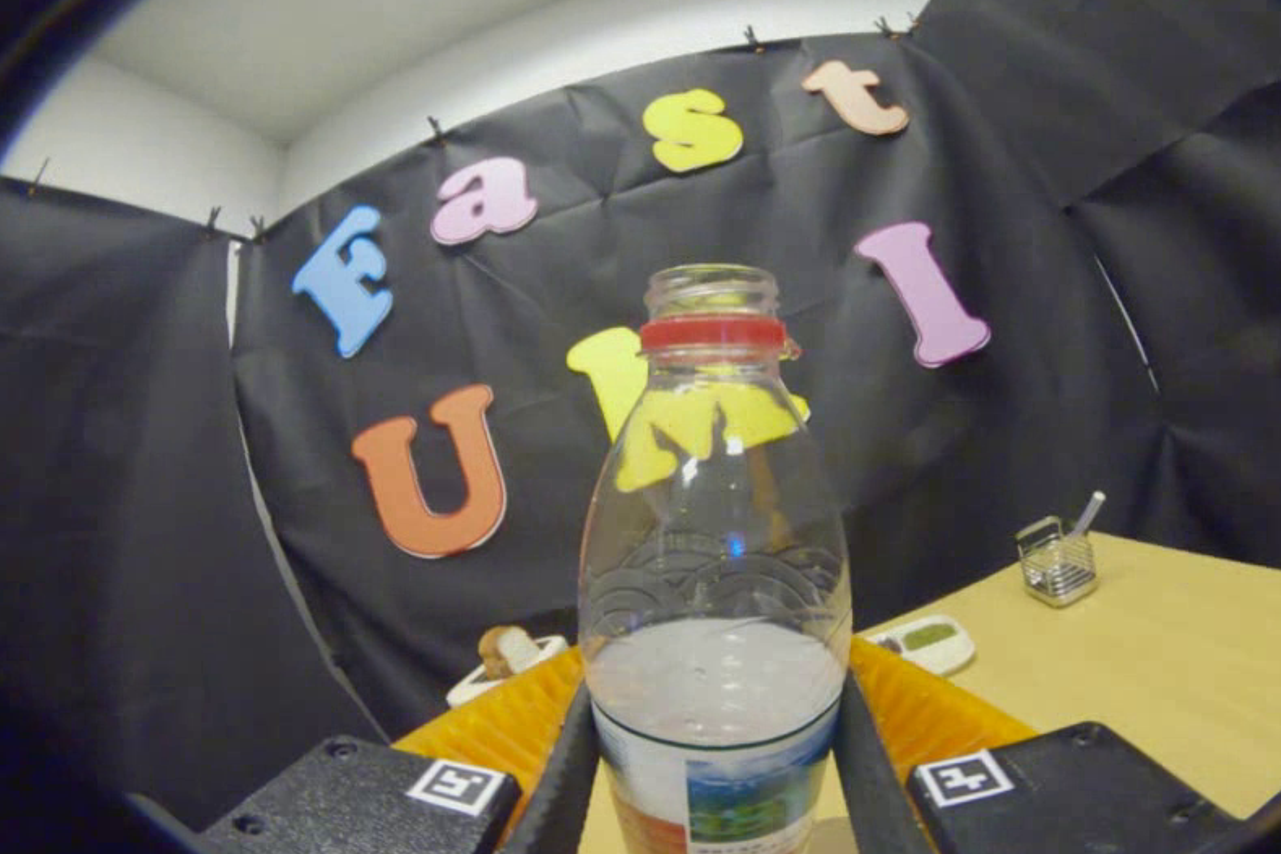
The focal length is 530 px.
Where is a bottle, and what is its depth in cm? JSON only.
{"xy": [713, 549], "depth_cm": 9.5}
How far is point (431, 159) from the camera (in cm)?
94.3
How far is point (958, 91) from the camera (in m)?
0.899
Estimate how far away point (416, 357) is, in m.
0.882
